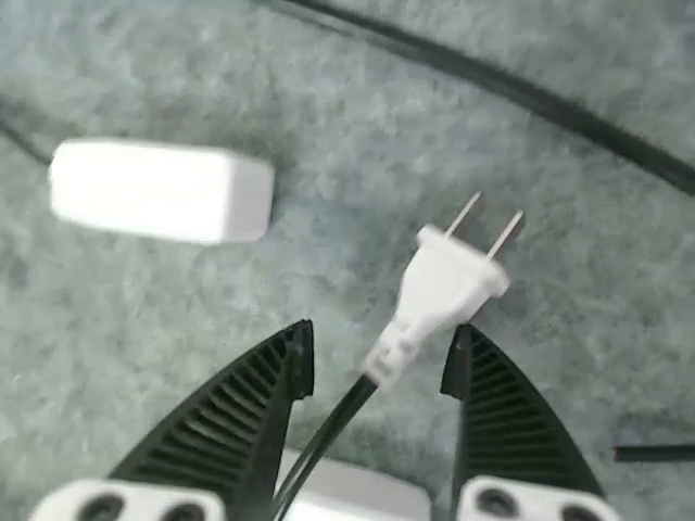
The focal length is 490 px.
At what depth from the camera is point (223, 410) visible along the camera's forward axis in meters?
0.094

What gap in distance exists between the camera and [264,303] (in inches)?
5.61

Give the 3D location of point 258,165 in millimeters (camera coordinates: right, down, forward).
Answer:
(-25, -24, 126)

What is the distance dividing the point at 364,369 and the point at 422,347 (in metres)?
0.018

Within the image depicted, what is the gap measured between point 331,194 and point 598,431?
95mm

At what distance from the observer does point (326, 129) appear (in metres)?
0.136

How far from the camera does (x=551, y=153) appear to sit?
0.413ft

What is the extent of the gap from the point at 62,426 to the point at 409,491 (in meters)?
0.112

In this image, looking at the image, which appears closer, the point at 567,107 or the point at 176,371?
the point at 567,107

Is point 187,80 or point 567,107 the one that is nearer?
point 567,107

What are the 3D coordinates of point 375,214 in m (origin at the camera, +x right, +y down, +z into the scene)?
(0.005, -0.013, 0.135)

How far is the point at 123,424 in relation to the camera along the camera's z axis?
0.505 ft

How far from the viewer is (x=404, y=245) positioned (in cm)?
13.4

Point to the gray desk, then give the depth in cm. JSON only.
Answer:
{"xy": [130, 357], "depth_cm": 15.1}

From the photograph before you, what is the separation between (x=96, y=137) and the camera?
0.486 ft

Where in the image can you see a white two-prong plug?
[450,276]

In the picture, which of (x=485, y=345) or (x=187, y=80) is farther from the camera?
(x=187, y=80)

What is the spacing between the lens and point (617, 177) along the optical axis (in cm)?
12.4

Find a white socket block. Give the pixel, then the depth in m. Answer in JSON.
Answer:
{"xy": [163, 193], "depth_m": 0.115}

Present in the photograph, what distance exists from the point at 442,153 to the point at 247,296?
0.226 ft
